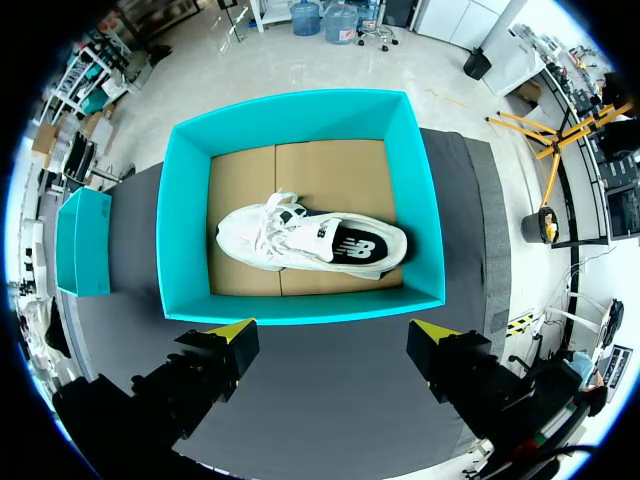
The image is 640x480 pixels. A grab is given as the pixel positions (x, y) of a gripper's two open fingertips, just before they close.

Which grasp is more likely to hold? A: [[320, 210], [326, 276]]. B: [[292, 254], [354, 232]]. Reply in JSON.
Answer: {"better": "A", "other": "slips"}

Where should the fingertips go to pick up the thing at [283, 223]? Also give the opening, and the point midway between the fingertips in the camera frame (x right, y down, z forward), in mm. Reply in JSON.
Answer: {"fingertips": [[312, 274], [323, 207]], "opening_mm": 87, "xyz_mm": [-20, -7, 264]}

